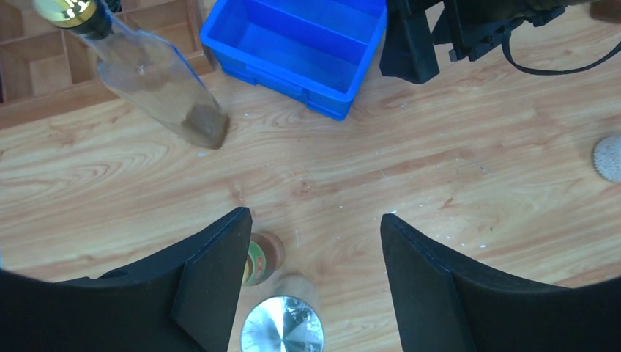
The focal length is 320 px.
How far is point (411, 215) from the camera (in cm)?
42.2
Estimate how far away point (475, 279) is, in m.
0.073
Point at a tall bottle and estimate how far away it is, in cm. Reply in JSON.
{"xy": [145, 71], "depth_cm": 24.9}
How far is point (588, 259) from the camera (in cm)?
41.2
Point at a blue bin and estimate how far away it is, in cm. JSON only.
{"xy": [294, 45], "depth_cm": 45.6}
